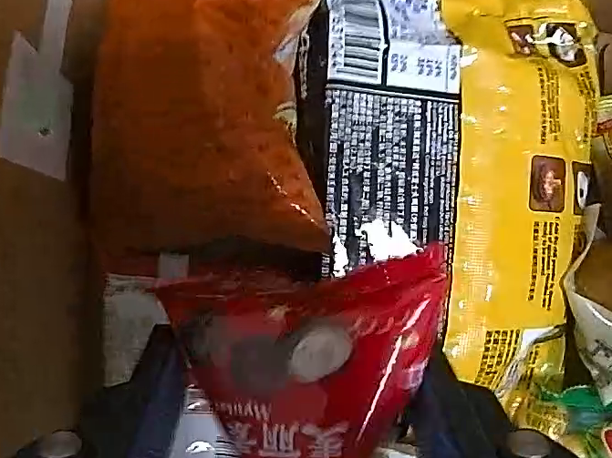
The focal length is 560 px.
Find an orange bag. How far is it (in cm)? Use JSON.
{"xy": [202, 103], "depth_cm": 13.8}
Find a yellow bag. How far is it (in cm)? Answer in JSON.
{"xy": [521, 157], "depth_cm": 16.2}
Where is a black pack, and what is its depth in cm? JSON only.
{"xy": [384, 127], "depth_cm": 15.8}
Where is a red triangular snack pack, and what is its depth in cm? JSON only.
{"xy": [314, 391], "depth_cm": 10.1}
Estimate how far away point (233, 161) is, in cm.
13.9
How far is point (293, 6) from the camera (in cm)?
14.5
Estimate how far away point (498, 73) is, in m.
0.16
